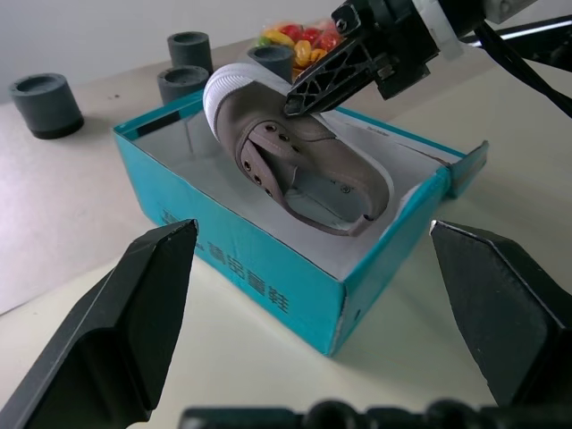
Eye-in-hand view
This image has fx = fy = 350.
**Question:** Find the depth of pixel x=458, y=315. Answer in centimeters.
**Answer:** 8.7 cm

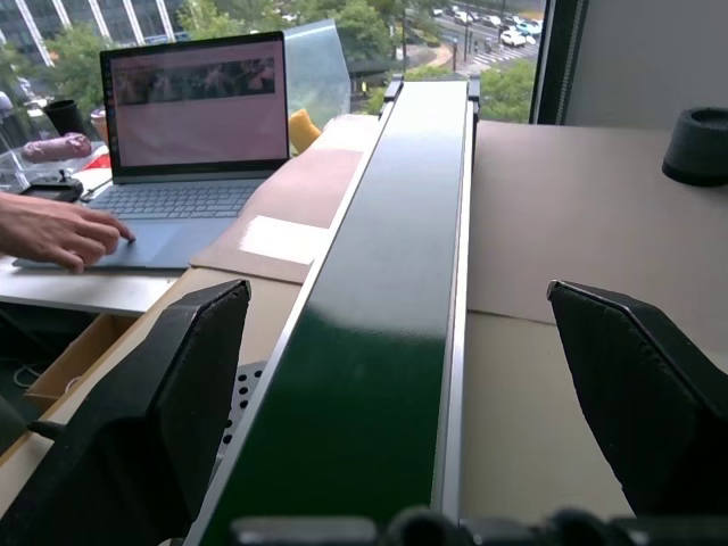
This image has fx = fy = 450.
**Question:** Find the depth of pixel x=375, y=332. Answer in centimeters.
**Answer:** 20.8 cm

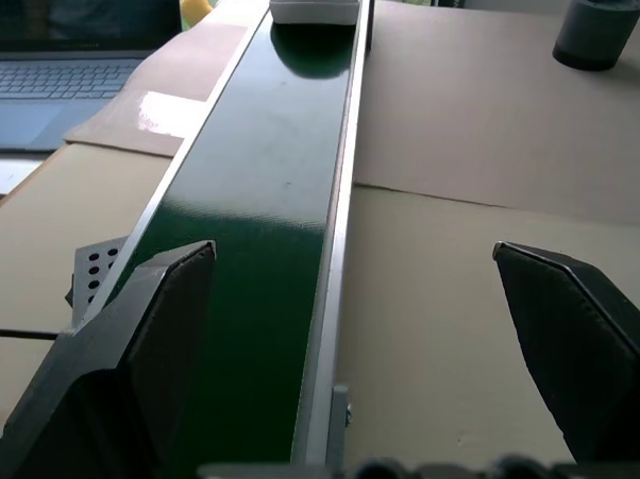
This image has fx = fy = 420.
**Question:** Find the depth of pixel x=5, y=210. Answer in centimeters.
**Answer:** 28.1 cm

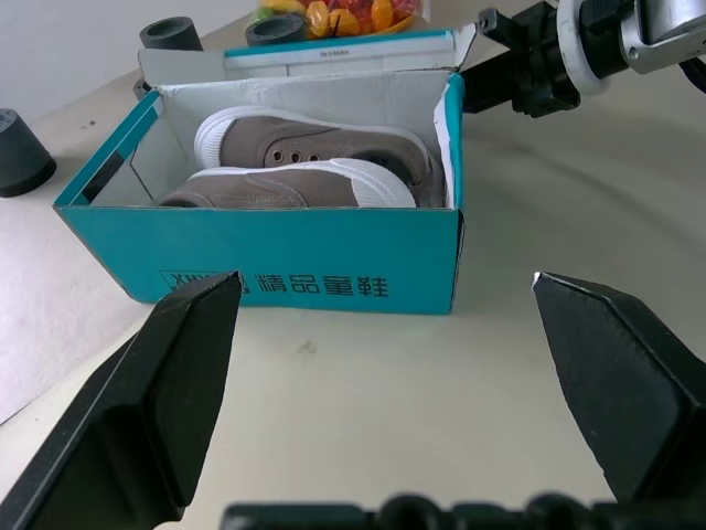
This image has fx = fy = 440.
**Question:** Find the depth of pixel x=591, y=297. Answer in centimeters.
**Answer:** 8.0 cm

